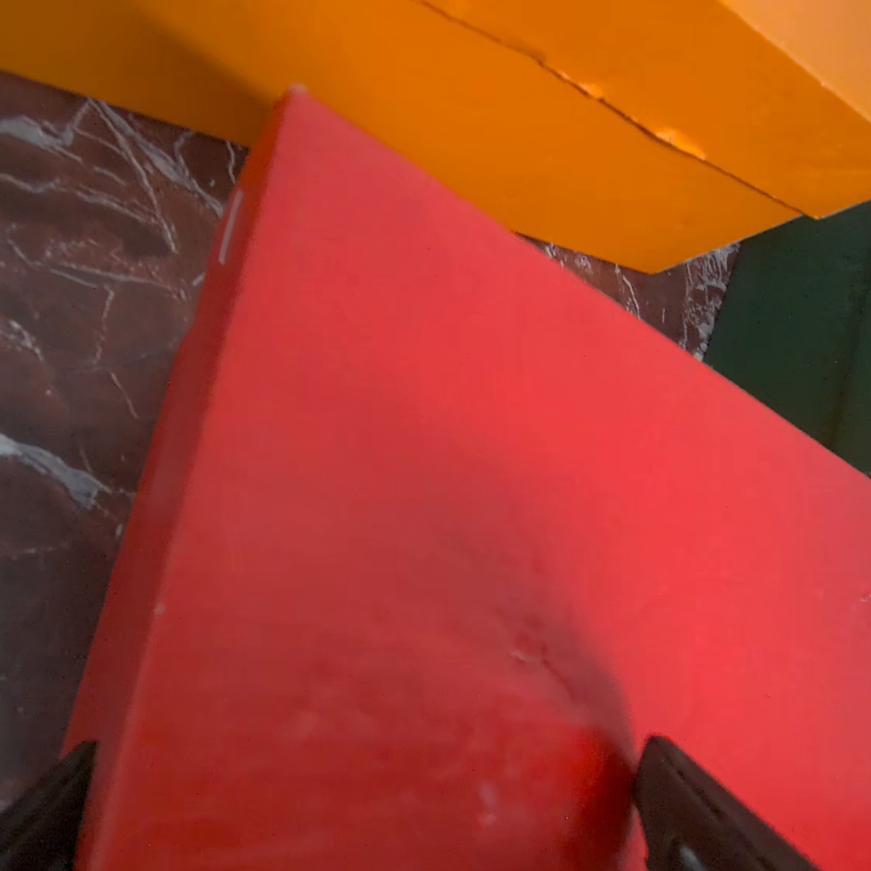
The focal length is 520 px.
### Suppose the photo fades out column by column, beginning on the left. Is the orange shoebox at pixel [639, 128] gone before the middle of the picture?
no

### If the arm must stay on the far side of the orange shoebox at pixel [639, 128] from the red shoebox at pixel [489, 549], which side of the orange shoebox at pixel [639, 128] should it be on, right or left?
right

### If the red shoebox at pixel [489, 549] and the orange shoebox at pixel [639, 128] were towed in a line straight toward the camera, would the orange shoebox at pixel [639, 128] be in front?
no

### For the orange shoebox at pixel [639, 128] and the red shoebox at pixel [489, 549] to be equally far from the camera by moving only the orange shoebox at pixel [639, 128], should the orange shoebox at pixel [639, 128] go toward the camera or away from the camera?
toward the camera

